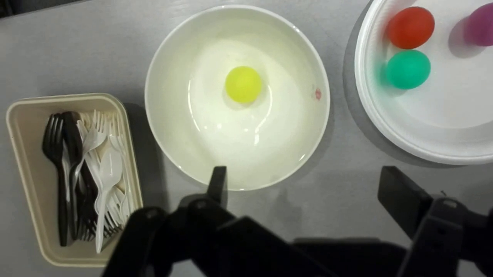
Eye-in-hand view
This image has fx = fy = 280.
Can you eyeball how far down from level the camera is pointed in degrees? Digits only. 75
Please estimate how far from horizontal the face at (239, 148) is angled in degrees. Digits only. 32
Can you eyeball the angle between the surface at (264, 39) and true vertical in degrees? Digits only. 29
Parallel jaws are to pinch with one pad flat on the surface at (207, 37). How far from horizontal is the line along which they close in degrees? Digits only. 21
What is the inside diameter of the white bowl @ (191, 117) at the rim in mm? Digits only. 166
